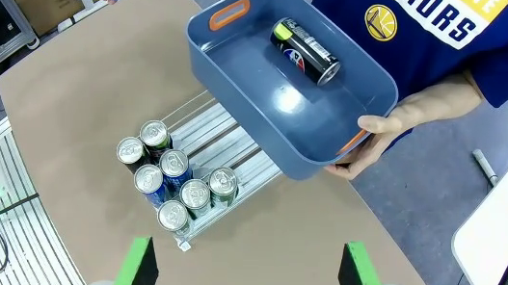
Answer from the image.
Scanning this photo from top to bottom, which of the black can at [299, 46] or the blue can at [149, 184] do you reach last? the blue can
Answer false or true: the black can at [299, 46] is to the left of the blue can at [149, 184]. false
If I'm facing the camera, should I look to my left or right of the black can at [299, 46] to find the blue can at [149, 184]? right
